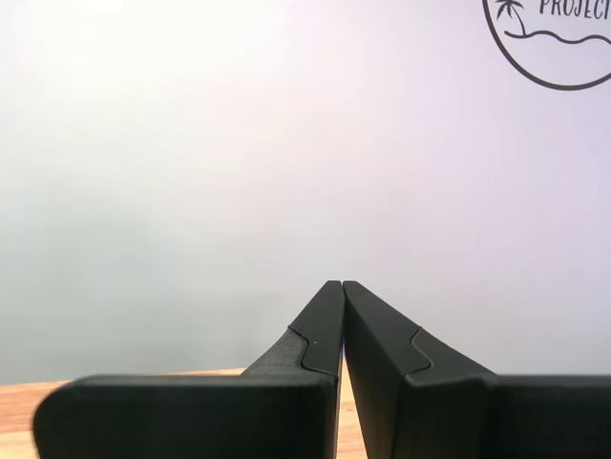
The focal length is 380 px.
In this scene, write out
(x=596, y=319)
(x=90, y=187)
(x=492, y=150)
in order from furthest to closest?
(x=596, y=319) > (x=492, y=150) > (x=90, y=187)

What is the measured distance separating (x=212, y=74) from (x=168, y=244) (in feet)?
1.444

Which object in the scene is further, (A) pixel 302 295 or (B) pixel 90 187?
(A) pixel 302 295

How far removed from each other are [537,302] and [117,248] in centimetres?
122.4

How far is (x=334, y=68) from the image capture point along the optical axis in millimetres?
942

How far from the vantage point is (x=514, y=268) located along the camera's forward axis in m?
1.122

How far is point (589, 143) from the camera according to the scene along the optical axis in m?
1.071

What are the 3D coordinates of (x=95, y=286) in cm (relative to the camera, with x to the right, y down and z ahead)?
(-55.6, 14.7, 96.3)

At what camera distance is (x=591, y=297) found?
118.1 centimetres

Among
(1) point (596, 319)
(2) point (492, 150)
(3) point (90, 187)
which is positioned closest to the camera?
(3) point (90, 187)

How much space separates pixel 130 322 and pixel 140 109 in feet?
1.803

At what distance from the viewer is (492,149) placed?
103.5 cm

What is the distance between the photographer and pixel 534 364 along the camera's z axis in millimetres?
1203

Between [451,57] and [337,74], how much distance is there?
30.1cm

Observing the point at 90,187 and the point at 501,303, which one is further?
the point at 501,303

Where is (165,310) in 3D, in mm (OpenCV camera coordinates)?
(-392, 217, 1007)

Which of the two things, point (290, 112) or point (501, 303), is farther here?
point (501, 303)

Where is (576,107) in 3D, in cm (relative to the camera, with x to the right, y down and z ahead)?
(73.9, -34.0, 104.3)

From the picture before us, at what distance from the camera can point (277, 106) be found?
94.4 cm

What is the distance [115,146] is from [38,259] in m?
0.342

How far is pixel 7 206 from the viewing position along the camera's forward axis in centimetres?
89.1

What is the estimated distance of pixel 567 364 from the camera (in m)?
1.222

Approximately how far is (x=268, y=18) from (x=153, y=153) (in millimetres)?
431
